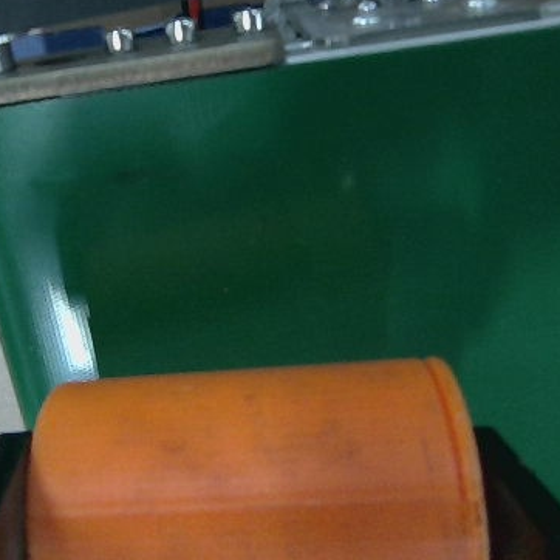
Work out how far left or right the plain orange cylinder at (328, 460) is from the claw. Roughly is fine. Answer in a sentence.

Seen from the wrist camera, the plain orange cylinder is offset from the fingertips by 13mm to the right.

